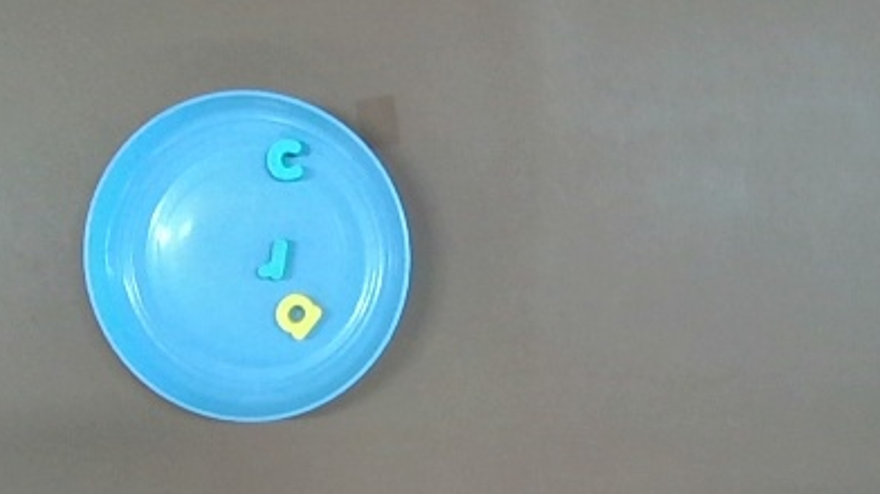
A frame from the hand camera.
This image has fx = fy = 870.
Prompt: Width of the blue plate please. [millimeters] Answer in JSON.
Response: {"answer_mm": 198}

